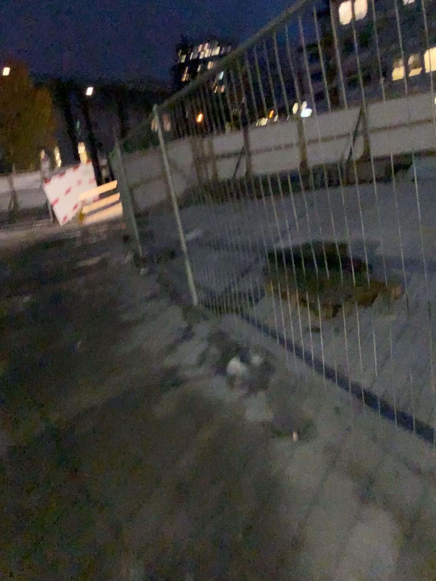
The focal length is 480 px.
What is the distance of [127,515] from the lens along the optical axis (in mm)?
2211

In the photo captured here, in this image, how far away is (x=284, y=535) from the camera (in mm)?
1920

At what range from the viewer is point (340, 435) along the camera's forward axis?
8.03 feet

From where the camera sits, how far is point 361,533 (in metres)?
1.86

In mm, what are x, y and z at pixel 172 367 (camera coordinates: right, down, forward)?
(-354, 667, 3850)

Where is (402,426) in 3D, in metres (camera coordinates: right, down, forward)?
(0.93, 0.72, 2.43)

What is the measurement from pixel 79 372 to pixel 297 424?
219 cm

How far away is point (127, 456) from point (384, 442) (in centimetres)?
137

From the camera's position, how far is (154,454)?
266cm

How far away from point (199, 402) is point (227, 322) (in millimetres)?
777

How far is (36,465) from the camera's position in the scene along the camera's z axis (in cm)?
279

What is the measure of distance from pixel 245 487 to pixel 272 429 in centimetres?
49

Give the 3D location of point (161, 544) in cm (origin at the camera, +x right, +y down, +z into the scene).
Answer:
(-23, 108, 200)

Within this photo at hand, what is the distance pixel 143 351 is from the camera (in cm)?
432

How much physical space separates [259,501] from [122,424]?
1.23 m

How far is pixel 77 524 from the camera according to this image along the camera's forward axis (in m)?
2.21

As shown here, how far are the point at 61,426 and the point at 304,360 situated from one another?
1.70 metres

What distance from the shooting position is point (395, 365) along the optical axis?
3080mm
